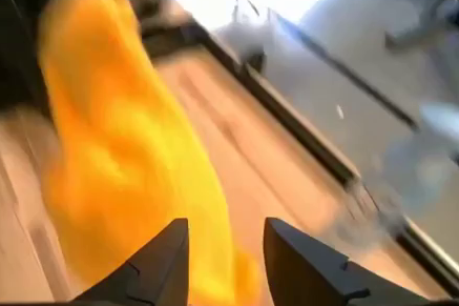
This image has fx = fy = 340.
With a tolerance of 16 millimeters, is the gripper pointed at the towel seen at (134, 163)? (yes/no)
No

